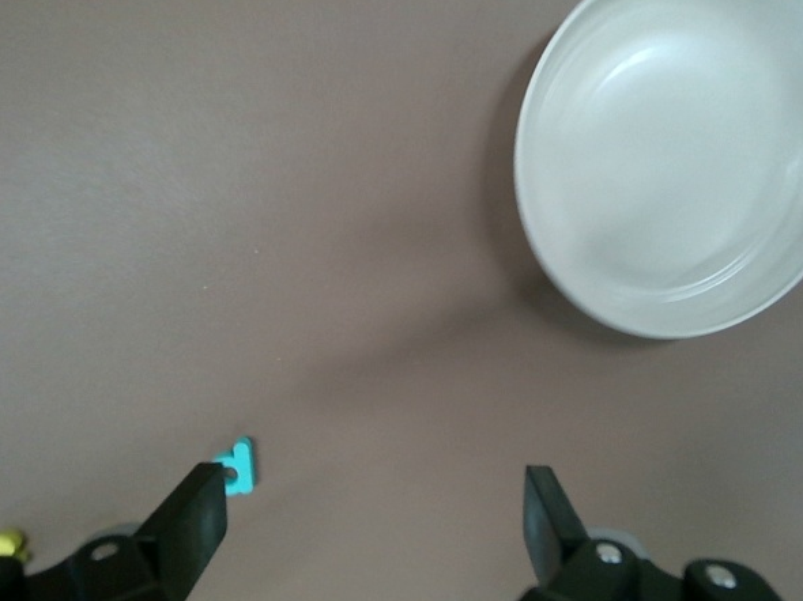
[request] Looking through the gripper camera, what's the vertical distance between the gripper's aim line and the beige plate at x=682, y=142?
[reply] 0.125 m up
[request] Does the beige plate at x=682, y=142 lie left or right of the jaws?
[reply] Right
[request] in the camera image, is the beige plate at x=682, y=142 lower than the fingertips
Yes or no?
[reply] No
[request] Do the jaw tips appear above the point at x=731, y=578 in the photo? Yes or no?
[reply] Yes
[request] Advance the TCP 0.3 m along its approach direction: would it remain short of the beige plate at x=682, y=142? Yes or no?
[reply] No
